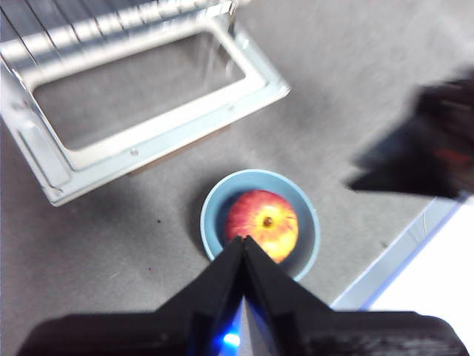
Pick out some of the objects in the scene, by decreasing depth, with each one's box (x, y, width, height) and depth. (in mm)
1. blue bowl: [200, 169, 120, 111], 352 mm
2. red yellow apple: [224, 190, 74, 73], 321 mm

